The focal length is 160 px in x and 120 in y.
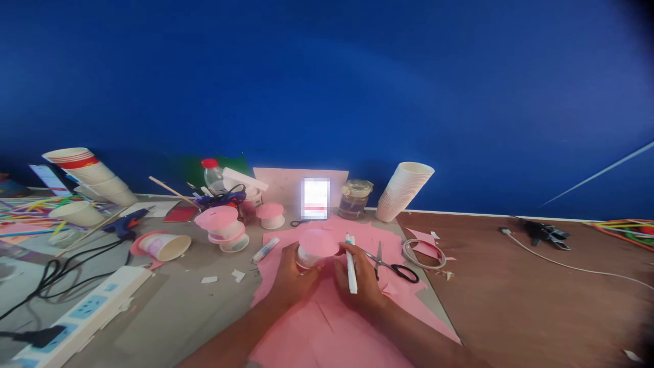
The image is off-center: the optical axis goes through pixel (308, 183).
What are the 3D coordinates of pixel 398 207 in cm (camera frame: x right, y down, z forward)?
(23.8, 8.3, 43.2)

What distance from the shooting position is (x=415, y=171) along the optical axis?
1.129ft

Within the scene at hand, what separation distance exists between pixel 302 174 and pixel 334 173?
0.284ft

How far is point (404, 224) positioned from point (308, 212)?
0.935 ft

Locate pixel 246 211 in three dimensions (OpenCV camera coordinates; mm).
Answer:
(-197, 113, 512)

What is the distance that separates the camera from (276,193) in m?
0.515

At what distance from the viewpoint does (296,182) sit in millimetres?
470

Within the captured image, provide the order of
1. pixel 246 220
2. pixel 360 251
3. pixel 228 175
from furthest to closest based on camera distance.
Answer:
pixel 246 220 → pixel 228 175 → pixel 360 251

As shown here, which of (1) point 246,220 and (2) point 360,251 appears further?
(1) point 246,220

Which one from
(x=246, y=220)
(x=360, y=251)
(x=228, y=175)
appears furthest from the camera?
(x=246, y=220)

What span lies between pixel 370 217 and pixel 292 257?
29.4 cm

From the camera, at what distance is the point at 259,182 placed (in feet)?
1.501

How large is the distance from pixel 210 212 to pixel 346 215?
35.3 centimetres

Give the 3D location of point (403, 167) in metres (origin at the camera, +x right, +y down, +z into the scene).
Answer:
(0.207, -0.049, 0.355)

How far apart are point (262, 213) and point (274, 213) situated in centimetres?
3.1

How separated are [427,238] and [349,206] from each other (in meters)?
0.232

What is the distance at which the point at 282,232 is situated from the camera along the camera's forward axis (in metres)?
0.443

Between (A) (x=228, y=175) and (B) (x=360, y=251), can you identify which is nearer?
(B) (x=360, y=251)

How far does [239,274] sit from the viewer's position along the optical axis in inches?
13.50

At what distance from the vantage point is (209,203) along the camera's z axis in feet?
1.236

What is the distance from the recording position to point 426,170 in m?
0.347

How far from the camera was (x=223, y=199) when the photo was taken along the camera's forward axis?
0.380 metres
